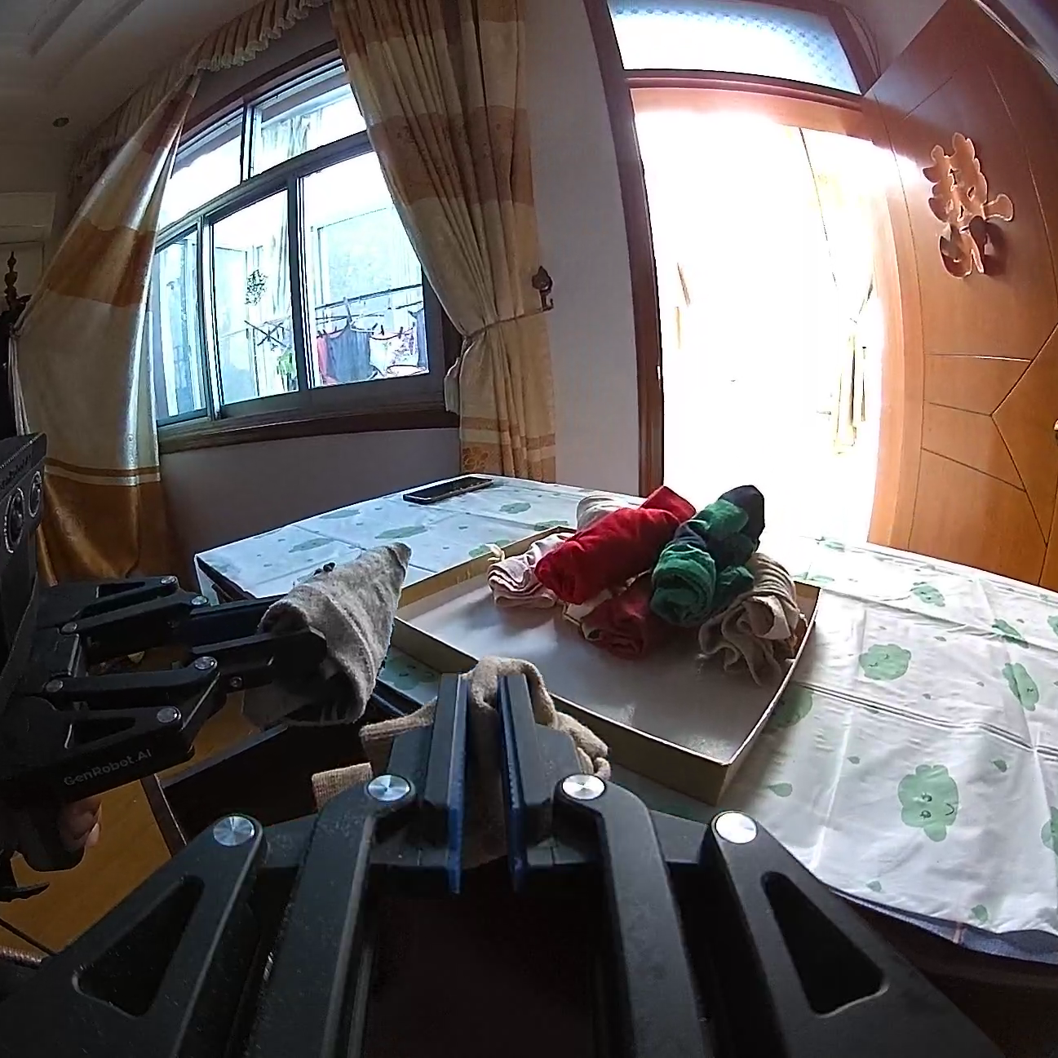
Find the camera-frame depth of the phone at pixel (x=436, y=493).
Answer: 89.2 centimeters.
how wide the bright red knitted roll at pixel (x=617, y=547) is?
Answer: 5.3 centimeters.
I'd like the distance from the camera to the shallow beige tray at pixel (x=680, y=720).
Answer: 28.7 centimeters.
